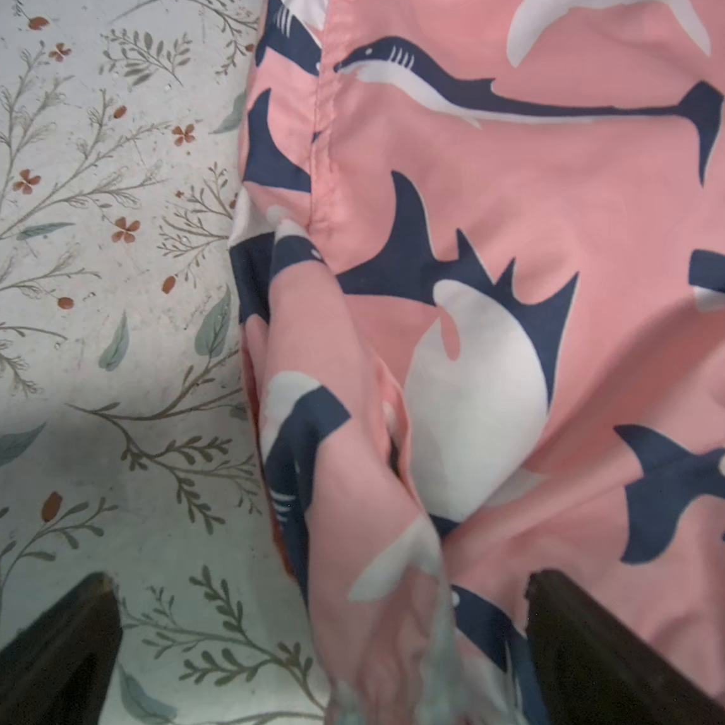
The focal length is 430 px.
TCP correction for the pink shark-printed fabric shorts at (578, 240)	right 82 millimeters, then up 56 millimeters
the pink shark-printed fabric shorts at (578, 240) depth estimate	134 millimeters
